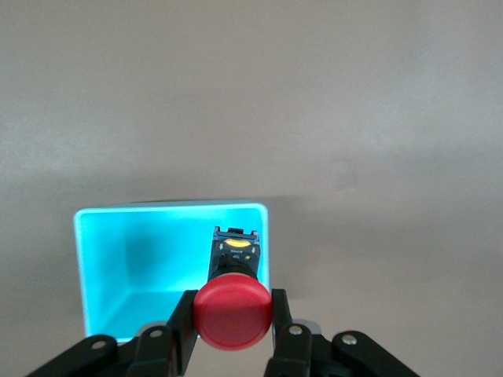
(1) Let's figure out how wide the red button is.
Solution: 1.4 in.
